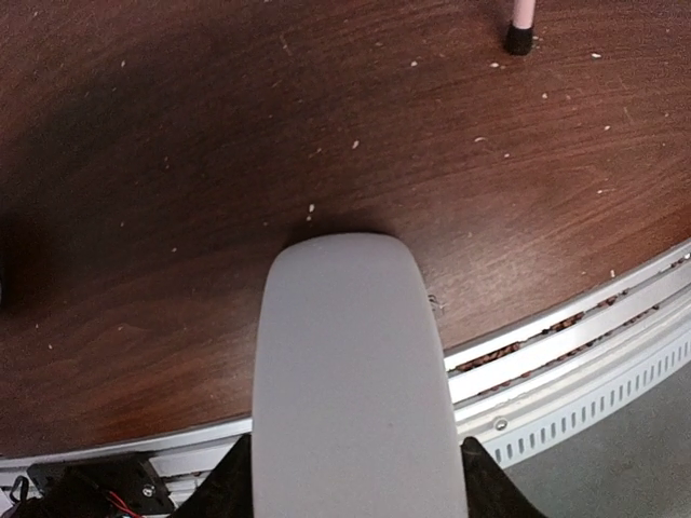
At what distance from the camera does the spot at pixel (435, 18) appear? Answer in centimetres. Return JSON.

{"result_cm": 21.6}

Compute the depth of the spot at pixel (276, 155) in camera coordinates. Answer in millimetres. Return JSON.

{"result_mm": 228}

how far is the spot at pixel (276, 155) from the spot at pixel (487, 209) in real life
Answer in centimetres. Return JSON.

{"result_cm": 14.7}

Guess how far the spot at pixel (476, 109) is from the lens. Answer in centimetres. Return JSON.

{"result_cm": 22.8}

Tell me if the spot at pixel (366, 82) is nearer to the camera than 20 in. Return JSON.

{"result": true}

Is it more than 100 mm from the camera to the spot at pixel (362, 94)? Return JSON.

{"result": true}

